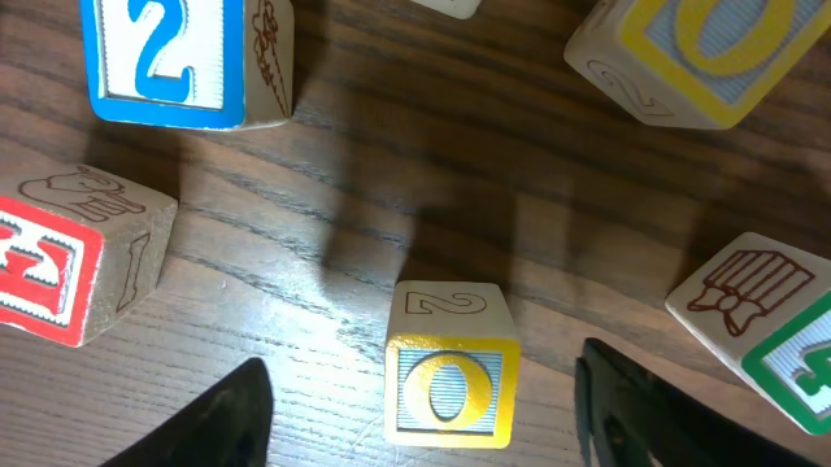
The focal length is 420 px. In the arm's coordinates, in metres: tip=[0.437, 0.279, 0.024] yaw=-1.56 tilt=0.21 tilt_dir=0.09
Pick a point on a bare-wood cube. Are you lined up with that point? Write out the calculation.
Bare-wood cube: pixel (85, 221)
Going straight down, the gripper lands at: (410, 386)
Gap right in the picture ≈ -0.069 m
Gap up in the picture ≈ 0.038 m
Picture right, in the arm's axes = (cos(yaw), sin(yaw)) = (cos(-1.56), sin(-1.56)) = (0.011, -1.000)
Picture up, in the arm's axes = (-sin(yaw), cos(yaw)) = (1.000, 0.011)
Move = gap right * picture right + gap up * picture up = -0.069 * (0.011, -1.000) + 0.038 * (1.000, 0.011) = (0.037, 0.069) m
Target = tip + move = (0.437, 0.279) + (0.037, 0.069) = (0.474, 0.348) m
Distance to move = sqrt(0.037^2 + 0.069^2) = 0.078 m
Lined up (within 0.02 m)? 0.078 >= 0.02, so no
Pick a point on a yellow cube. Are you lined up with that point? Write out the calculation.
Yellow cube: pixel (455, 350)
Going straight down, the gripper lands at: (410, 386)
Gap right in the picture ≈ 0.009 m
Gap up in the picture ≈ 0.010 m
Picture right, in the arm's axes = (cos(yaw), sin(yaw)) = (cos(-1.56), sin(-1.56)) = (0.011, -1.000)
Picture up, in the arm's axes = (-sin(yaw), cos(yaw)) = (1.000, 0.011)
Move = gap right * picture right + gap up * picture up = 0.009 * (0.011, -1.000) + 0.010 * (1.000, 0.011) = (0.010, -0.009) m
Target = tip + move = (0.437, 0.279) + (0.010, -0.009) = (0.447, 0.270) m
Distance to move = sqrt(0.010^2 + (-0.009)^2) = 0.013 m
Lined up (within 0.02 m)? 0.013 < 0.02, so yes
